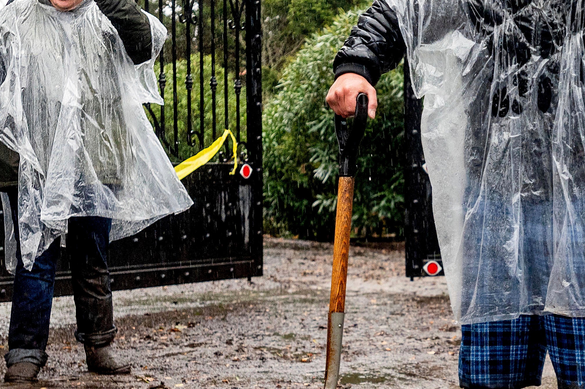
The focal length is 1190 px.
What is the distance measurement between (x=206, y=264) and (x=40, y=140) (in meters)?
2.72

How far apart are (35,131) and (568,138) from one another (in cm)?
232

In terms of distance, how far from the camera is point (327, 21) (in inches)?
809

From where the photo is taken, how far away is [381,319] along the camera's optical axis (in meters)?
6.59

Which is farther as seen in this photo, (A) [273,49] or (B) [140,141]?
(A) [273,49]

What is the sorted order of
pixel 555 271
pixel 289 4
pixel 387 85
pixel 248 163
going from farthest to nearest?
pixel 289 4
pixel 387 85
pixel 248 163
pixel 555 271

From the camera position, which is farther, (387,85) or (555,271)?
(387,85)

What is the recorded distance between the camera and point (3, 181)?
15.3 ft

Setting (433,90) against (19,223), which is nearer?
(433,90)

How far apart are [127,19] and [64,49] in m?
0.28

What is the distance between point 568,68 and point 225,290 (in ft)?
17.2

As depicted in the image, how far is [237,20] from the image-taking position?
737 centimetres

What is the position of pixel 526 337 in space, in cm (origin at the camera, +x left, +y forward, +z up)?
(-63, 318, -38)

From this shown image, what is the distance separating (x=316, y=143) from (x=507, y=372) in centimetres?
827

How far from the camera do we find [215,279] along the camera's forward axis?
7.28 m

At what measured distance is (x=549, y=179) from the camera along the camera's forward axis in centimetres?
312

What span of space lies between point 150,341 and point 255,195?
1.65 metres

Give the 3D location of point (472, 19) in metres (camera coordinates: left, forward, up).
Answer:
(-0.49, 3.23, 0.48)

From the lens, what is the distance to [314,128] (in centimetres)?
1109

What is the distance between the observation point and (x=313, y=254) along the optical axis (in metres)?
10.9

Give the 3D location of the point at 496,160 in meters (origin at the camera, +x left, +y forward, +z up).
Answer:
(-0.54, 3.16, 0.09)

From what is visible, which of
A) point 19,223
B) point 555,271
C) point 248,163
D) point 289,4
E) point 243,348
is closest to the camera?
point 555,271

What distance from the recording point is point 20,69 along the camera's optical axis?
4661mm
